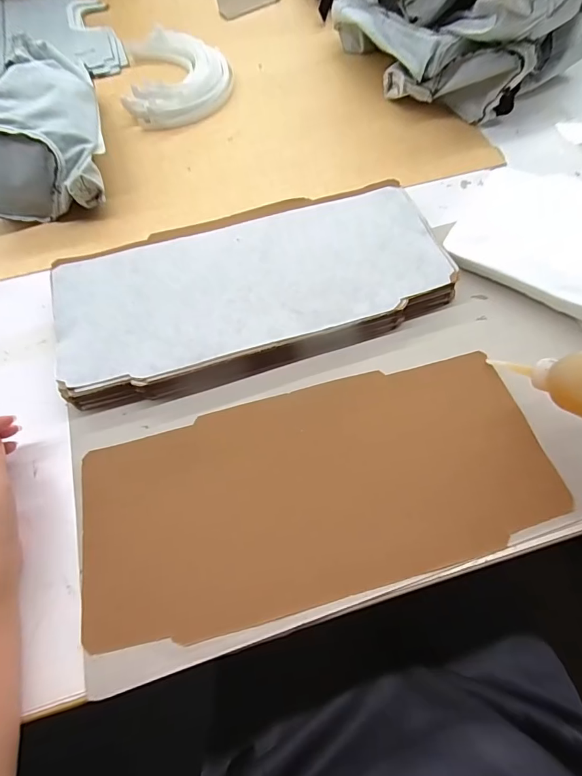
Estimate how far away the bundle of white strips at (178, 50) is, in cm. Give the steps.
Edges: (122, 98), (229, 98)
Physical size ~ 17.4 cm
Size in pixels = 229 - 122 = 107 px
Focal length ~ 410 px
Distance = focal length * physical size / size in pixels = 410 * 17.4 / 107 = 66.7 cm
